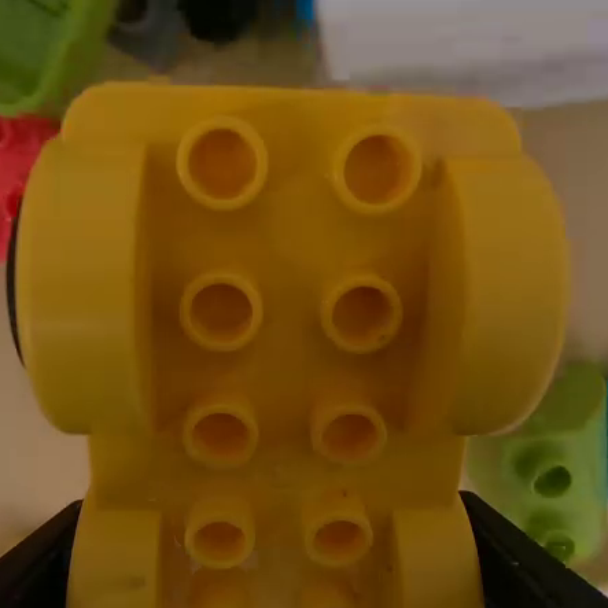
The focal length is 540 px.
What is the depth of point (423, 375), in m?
0.061
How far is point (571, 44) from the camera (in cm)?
7.6
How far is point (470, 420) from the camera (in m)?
0.059
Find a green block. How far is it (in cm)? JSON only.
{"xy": [542, 474], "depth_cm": 11.2}
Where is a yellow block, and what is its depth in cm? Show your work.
Pixel: (287, 291)
Edge pixels: (28, 369), (552, 369)
Size in pixels = 552 - 28 = 524 px
Real size ≈ 5.3 cm
Depth = focal length × real size / size in pixels = 540 × 5.3 / 524 = 5.5 cm
